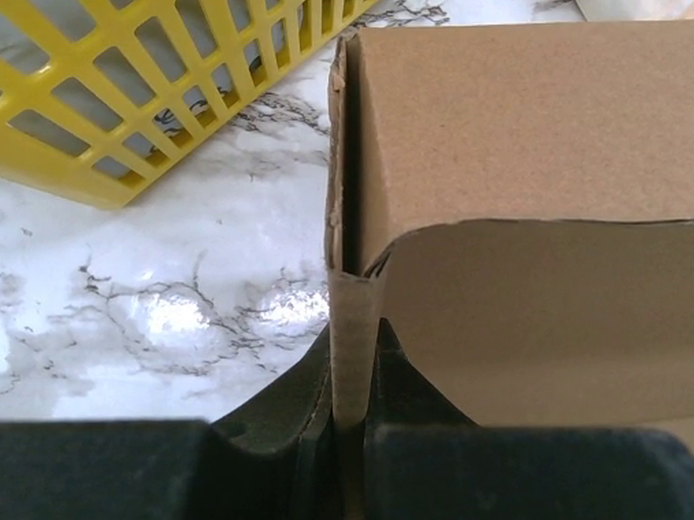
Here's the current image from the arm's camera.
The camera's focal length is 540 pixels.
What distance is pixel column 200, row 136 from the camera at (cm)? About 25.2 centimetres.
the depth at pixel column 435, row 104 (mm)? Maybe 82 millimetres.
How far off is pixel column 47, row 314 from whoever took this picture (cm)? Maybe 25.7 centimetres.
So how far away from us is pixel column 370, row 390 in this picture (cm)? Maybe 9.1 centimetres.
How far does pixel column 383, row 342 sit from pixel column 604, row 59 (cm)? It's about 7.2 centimetres.
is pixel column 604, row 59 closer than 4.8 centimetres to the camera No
